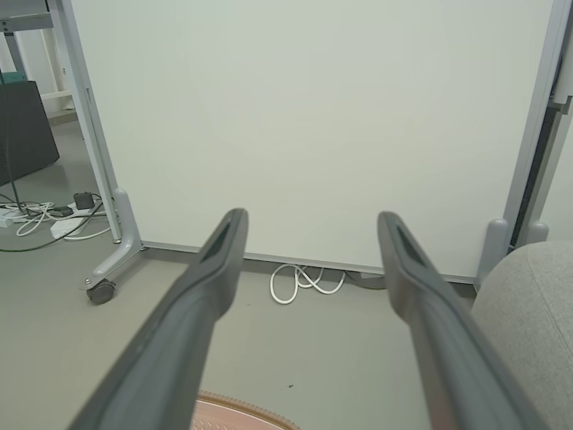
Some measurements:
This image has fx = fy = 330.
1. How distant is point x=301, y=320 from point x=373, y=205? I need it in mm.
Approximately 319 millimetres.
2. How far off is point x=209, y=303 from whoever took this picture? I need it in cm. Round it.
It's roughly 8 centimetres from the lens.
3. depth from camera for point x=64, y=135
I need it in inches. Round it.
It's roughly 106 inches from the lens.
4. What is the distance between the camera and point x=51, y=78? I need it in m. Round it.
Approximately 3.26 metres.
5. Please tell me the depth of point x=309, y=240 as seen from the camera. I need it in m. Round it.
It's 0.83 metres away.
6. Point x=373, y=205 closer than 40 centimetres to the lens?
Nope
